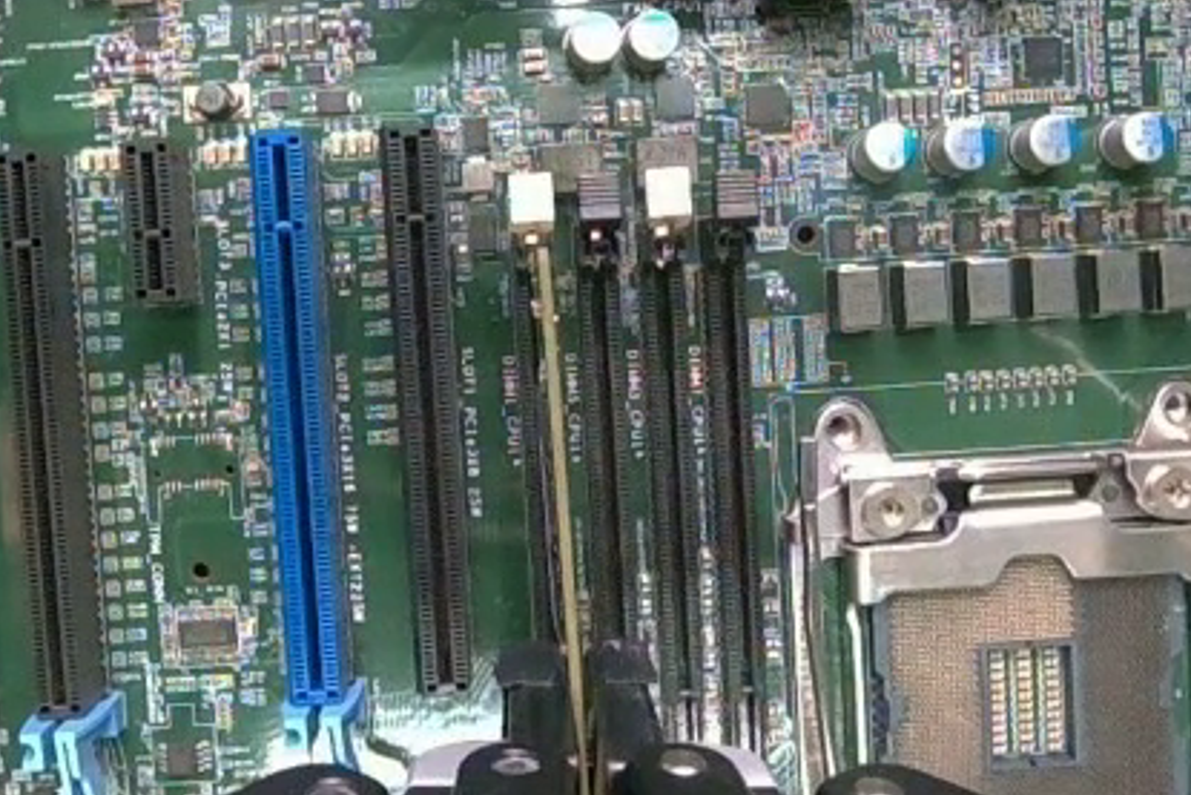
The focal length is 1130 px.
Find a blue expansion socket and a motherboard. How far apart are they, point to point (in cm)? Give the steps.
Blue expansion socket: pixel (325, 698), depth ≈ 17.9 cm
Motherboard: pixel (299, 268), depth ≈ 17.7 cm
Offset in the image plane ≈ 6.8 cm
Depth offset = 17.9 − 17.7 = 0.2 cm
Straight-line distance = √(offset in the image plane² + depth offset²) = √(6.8² + 0.2²) = 6.8 cm
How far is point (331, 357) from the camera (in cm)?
18.6
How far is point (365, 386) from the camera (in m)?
0.186
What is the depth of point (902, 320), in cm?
18.3
